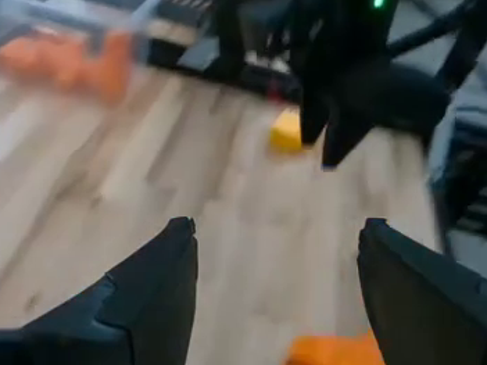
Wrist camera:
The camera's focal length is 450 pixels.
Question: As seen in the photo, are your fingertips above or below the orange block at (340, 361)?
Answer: above

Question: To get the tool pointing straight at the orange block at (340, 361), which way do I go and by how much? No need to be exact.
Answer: right: 8 cm / down: 27 cm

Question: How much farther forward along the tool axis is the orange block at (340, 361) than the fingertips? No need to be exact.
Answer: approximately 23 cm

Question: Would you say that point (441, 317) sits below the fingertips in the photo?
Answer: yes

